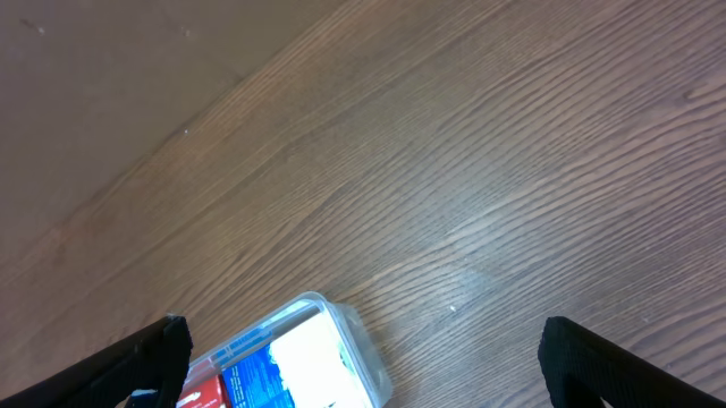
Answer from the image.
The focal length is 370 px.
Q: How far are the fingers' ends from the container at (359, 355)? Report lengths in centimetres. Round it. Format: JSON
A: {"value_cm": 31}
